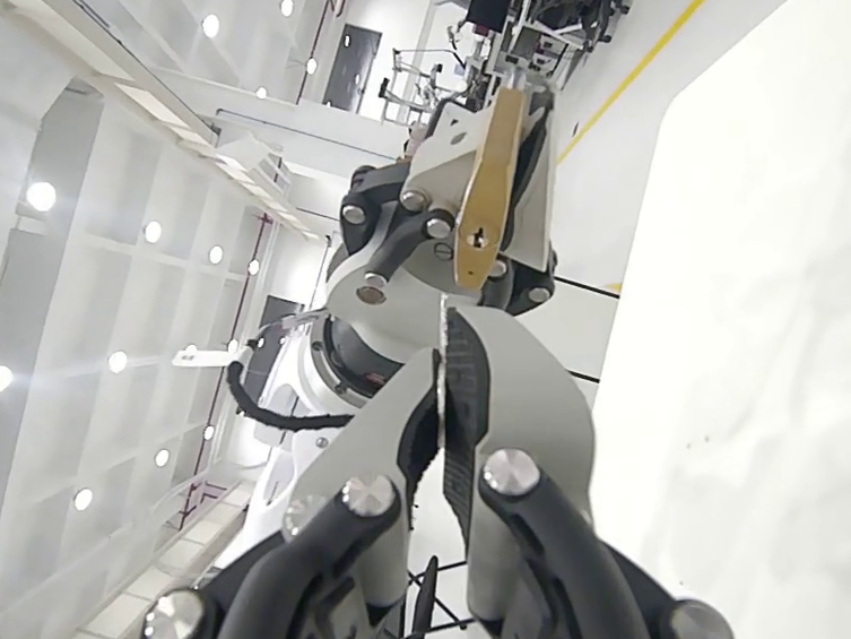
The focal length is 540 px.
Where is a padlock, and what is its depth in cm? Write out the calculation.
Location: (488, 187)
Opposite edges: (465, 287), (515, 87)
Apparent size = sqrt((515 - 465)^2 + (287 - 87)^2) = 206 px
Actual size: about 5.7 cm
Depth = focal length * actual size / apparent size = 540 * 5.7 / 206 = 14.9 cm
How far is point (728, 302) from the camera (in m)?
0.39
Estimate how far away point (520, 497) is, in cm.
7.6
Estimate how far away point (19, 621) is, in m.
4.77
